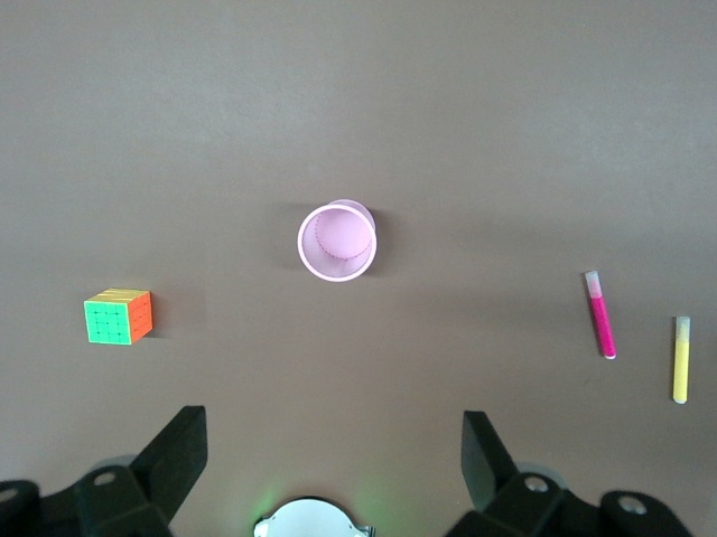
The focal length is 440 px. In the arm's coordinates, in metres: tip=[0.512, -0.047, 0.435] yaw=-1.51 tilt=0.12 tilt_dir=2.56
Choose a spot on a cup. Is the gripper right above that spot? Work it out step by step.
Cup: pixel (337, 235)
Going straight down, the gripper lands at: (376, 260)
Error right in the image ≈ -0.051 m
Error up in the image ≈ 0.036 m
Image right, in the arm's axes = (cos(yaw), sin(yaw)) = (cos(-1.51), sin(-1.51)) = (0.061, -0.998)
Image up, in the arm's axes = (-sin(yaw), cos(yaw)) = (0.998, 0.061)
Move = error right * image right + error up * image up = -0.051 * (0.061, -0.998) + 0.036 * (0.998, 0.061) = (0.033, 0.053) m
New position = tip + move = (0.512, -0.047) + (0.033, 0.053) = (0.545, 0.006) m
Length of the move = sqrt(0.033^2 + 0.053^2) = 0.062 m
Lined up (within 0.02 m)? 0.062 >= 0.02, so no
